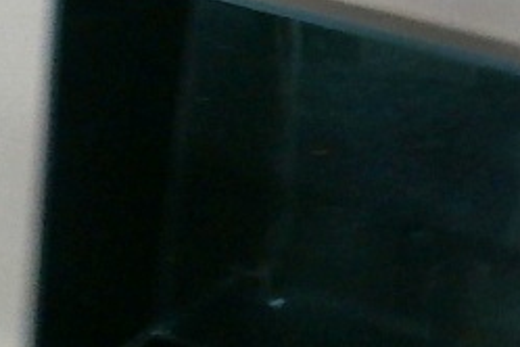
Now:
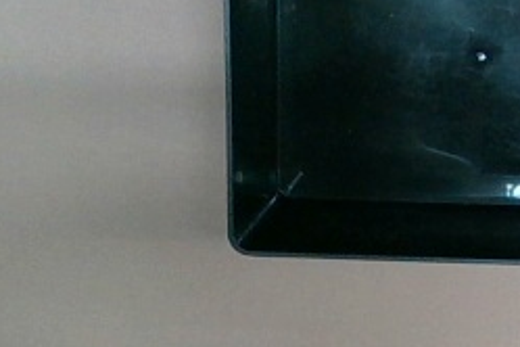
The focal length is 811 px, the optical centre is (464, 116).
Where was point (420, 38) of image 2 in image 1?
[353, 191]
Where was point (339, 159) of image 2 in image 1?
[232, 312]
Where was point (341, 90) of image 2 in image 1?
[246, 230]
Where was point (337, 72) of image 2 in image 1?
[245, 206]
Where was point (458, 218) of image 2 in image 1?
out of view
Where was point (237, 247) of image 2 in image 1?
out of view
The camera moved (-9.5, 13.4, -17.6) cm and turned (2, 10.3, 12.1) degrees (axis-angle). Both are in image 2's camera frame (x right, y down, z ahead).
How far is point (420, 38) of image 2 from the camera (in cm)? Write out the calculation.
In image 1: (353, 191)
Lens distortion: small
Corrected for the turn = (353, 191) rotated by (-2, -10.3, -12.1) degrees = (222, 262)
Parallax in y = 262 - 38 = 224 px
Pixels from centre = 262 - 116 = 146 px
Depth = (focal length × move down - pixels from centre × move ahead) / parallax = (811 × 13.4 - 146 × (-17.6)) / 224 = (10867.4 - (-2569.6)) / 224 = 13437 / 224 = 60.0 cm
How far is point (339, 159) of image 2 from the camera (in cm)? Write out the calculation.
In image 1: (232, 312)
Lens distortion: small
Corrected for the turn = (232, 312) rotated by (-2, -10.3, -12.1) degrees = (116, 420)
Parallax in y = 420 - 159 = 261 px
Pixels from centre = 420 - 116 = 304 px
Depth = (focal length × move down - pixels from centre × move ahead) / parallax = (811 × 13.4 - 304 × (-17.6)) / 261 = (10867.4 - (-5350.4)) / 261 = 16217.8 / 261 = 62.1 cm
